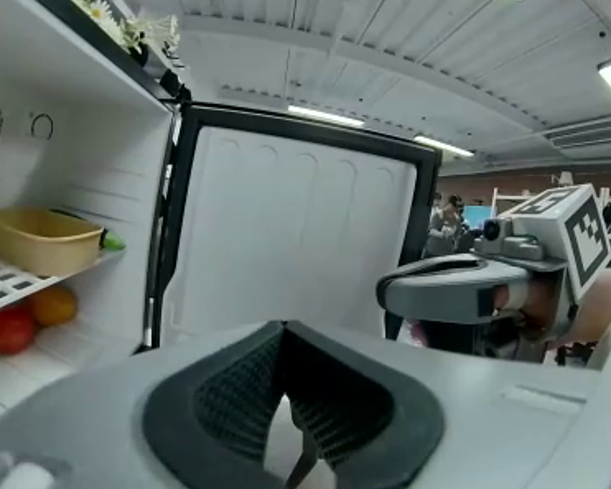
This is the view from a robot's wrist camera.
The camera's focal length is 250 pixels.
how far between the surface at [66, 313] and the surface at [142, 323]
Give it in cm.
14.6 cm
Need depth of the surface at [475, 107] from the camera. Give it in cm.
286.1 cm
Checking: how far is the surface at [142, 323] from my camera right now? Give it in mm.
391 mm
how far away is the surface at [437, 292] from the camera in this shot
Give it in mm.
162 mm
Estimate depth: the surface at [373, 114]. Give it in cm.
396.4 cm
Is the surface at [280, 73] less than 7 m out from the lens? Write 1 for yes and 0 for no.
1
